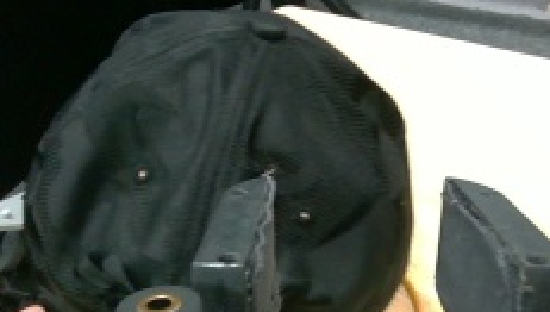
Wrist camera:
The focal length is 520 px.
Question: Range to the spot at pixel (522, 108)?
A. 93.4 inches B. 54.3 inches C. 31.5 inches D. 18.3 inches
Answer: D. 18.3 inches

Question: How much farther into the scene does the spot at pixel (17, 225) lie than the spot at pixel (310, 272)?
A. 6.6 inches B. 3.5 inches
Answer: A. 6.6 inches

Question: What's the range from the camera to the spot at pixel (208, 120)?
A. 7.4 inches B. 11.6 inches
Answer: A. 7.4 inches

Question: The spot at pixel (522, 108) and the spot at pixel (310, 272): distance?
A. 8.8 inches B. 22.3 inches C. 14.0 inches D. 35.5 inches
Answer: C. 14.0 inches

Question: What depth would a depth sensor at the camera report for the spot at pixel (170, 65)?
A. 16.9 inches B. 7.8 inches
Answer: B. 7.8 inches

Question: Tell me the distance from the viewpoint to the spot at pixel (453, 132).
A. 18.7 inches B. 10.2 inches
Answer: A. 18.7 inches

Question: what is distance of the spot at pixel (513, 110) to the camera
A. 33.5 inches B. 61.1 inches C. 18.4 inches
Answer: C. 18.4 inches

